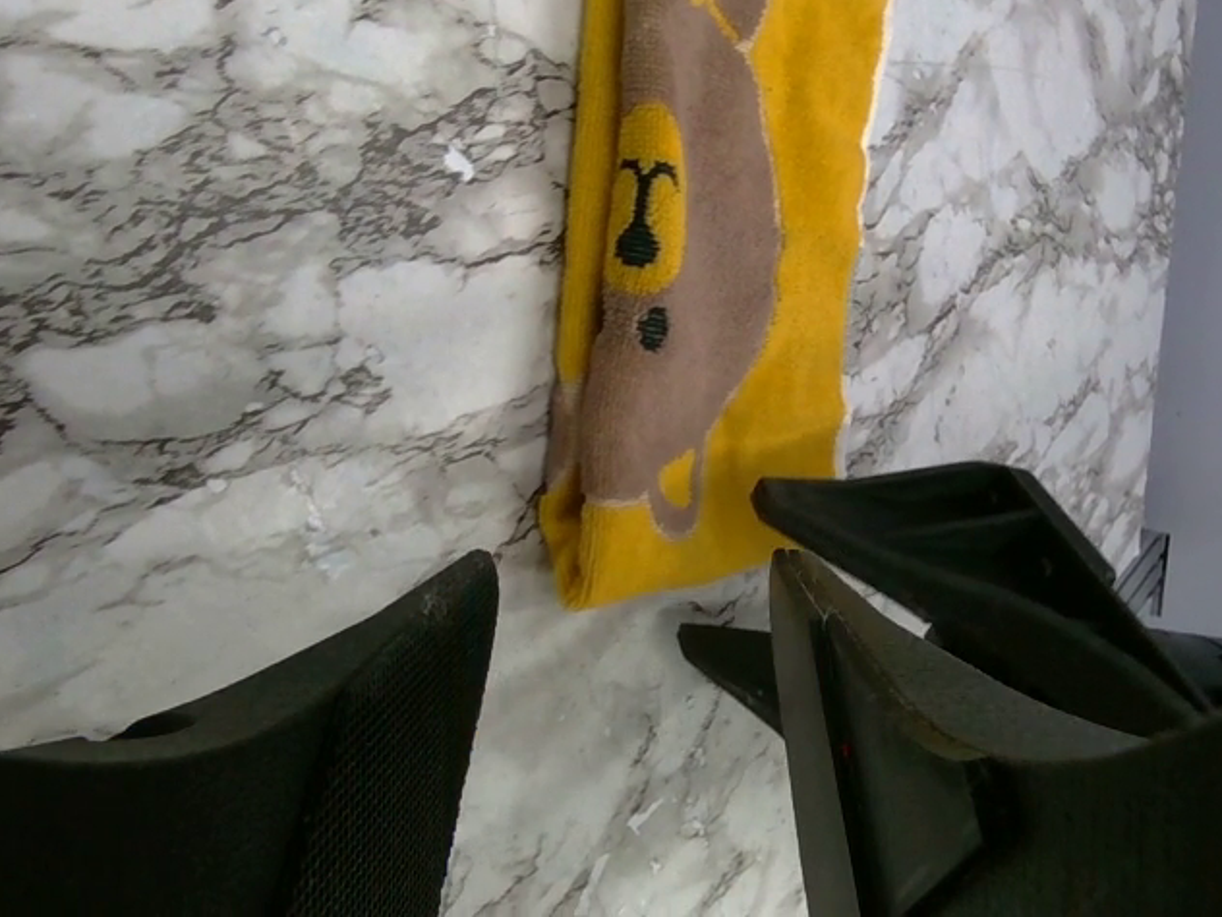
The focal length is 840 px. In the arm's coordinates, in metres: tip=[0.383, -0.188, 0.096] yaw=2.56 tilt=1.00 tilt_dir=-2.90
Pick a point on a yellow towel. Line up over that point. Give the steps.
Yellow towel: pixel (724, 70)
Going straight down, the gripper lands at: (395, 491)
Gap right in the image ≈ 0.097 m
Gap up in the image ≈ 0.108 m
Image right, in the arm's axes = (cos(yaw), sin(yaw)) = (cos(2.56), sin(2.56)) = (-0.836, 0.549)
Image up, in the arm's axes = (-sin(yaw), cos(yaw)) = (-0.549, -0.836)
Move = gap right × image right + gap up × image up = 0.097 × (-0.836, 0.549) + 0.108 × (-0.549, -0.836) = (-0.140, -0.037) m
Goal = tip + move = (0.383, -0.188) + (-0.140, -0.037) = (0.243, -0.225) m
Distance to move = √((-0.140)² + (-0.037)²) = 0.145 m
Lined up before the move (within 0.02 m)? 0.145 ≥ 0.02, so no
